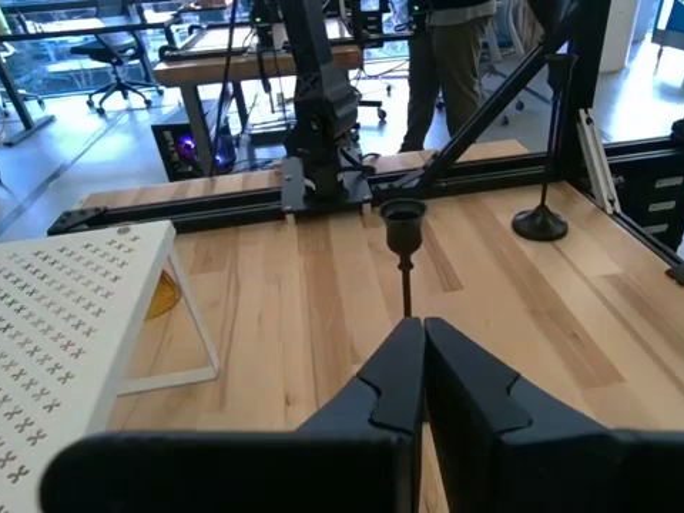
Tell me whether pixel (251, 103) is closer to the camera than pixel (587, 251). Answer yes or no.
Answer:
no
Compared with pixel (74, 83), is pixel (111, 24) farther from the camera? Answer yes or no.
Answer:
no
Tell me how far into the scene pixel (462, 245) sits, measured from the camera.
Answer:
about 0.58 metres
